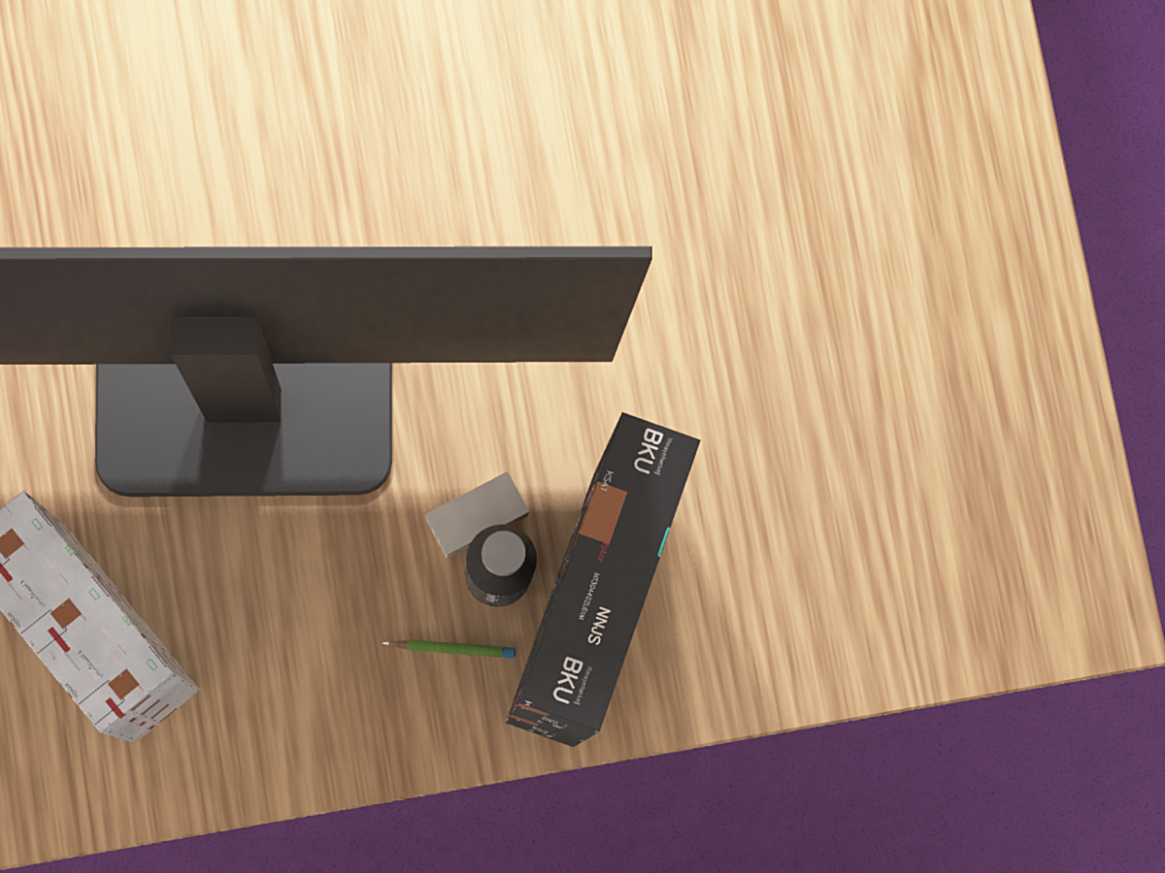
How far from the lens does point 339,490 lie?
6.208 ft

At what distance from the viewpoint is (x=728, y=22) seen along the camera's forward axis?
6.485 ft

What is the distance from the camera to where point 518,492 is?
73.96 inches

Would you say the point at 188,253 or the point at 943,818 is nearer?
the point at 188,253

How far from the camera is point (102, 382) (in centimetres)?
189.4

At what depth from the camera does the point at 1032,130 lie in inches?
77.87

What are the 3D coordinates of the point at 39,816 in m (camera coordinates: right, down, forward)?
(-0.395, 0.277, 1.853)

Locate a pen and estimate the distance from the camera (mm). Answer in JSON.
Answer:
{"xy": [454, 648], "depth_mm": 1881}

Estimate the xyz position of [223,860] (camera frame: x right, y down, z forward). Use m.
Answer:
(-0.384, 0.455, 2.724)

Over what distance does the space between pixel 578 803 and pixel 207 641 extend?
0.950 m

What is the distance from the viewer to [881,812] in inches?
109.19

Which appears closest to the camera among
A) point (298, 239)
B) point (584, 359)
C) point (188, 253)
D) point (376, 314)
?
point (188, 253)

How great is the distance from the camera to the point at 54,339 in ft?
5.606

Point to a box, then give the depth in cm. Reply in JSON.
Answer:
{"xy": [84, 626], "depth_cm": 167.4}

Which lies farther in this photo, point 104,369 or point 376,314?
point 104,369

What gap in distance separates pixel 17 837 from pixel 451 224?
55.7 cm

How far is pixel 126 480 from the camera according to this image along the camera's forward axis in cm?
188.4

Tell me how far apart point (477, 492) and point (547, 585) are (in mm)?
90

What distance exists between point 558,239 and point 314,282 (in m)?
0.427
